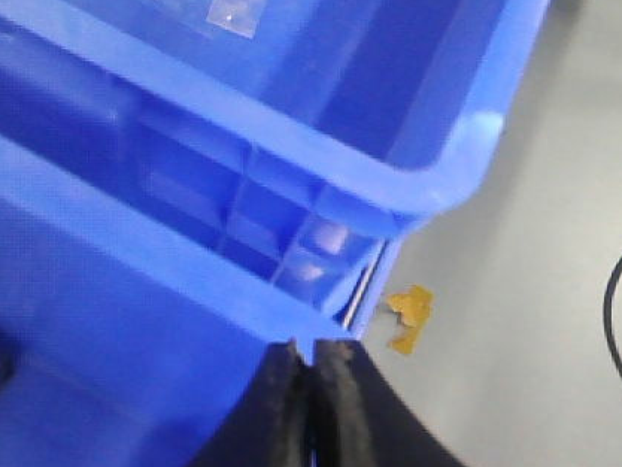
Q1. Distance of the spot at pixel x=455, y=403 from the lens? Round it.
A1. 47 inches

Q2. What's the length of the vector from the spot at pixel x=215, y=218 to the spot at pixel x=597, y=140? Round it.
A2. 54 inches

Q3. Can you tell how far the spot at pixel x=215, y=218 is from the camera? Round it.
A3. 11 inches

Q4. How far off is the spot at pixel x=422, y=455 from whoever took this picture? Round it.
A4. 3 inches

